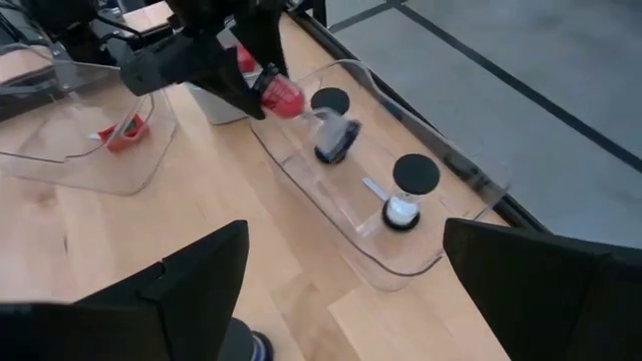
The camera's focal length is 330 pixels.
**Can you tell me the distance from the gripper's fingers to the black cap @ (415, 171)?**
236mm

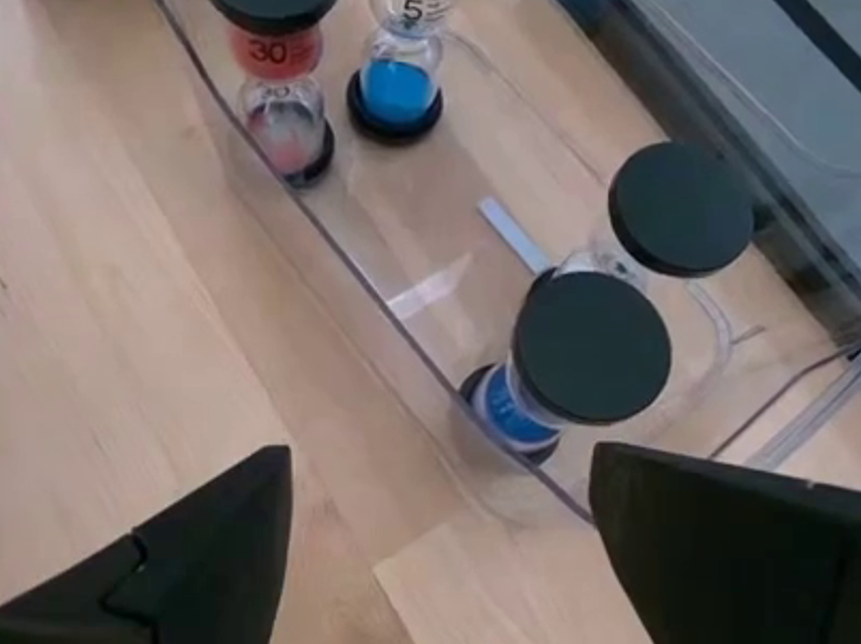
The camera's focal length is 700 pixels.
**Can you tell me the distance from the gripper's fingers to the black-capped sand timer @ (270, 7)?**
183mm

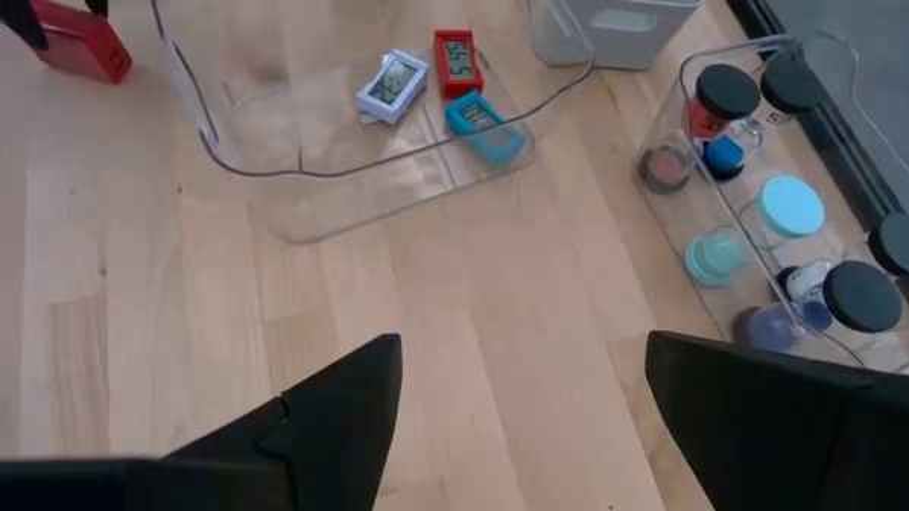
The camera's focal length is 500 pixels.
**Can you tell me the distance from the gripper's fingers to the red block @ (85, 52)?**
434mm

